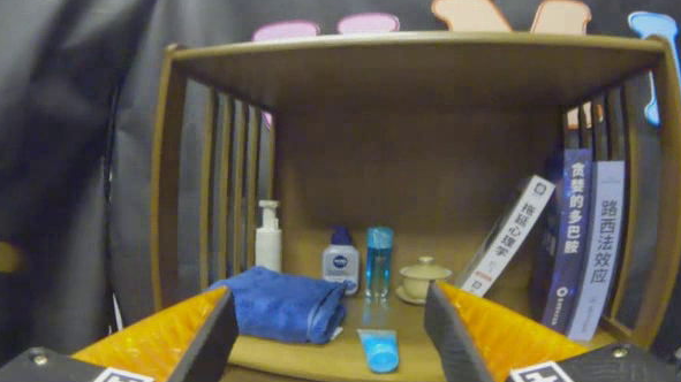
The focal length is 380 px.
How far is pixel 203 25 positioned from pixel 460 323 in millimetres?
877

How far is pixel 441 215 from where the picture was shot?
24.93 inches

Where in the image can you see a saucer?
(421, 280)

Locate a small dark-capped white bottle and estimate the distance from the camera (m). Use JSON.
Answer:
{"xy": [341, 259], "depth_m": 0.600}

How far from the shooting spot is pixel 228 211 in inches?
20.76

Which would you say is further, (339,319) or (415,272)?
(415,272)

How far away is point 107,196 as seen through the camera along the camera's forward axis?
2.278ft

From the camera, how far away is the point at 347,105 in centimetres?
61.1

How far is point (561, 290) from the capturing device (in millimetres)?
378

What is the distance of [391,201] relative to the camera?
2.139ft

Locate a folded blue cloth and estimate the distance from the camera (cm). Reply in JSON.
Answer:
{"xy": [286, 305], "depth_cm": 41.4}

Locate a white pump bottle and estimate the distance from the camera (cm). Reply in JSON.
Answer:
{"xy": [269, 237], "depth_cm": 60.1}

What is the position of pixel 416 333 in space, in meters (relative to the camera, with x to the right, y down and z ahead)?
(0.097, 0.213, 0.451)

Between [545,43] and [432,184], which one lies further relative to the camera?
[432,184]

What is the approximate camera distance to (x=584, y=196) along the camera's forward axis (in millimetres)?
365

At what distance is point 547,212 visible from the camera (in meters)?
0.462

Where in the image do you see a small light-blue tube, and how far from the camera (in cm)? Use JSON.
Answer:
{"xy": [380, 350], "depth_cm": 34.4}

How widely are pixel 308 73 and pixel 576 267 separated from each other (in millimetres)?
419

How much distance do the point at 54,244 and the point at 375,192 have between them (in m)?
0.640

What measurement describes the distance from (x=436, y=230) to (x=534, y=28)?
48.7cm

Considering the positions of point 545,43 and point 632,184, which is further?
point 632,184

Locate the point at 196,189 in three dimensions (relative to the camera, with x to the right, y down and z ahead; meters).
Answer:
(-0.295, 0.001, 0.738)
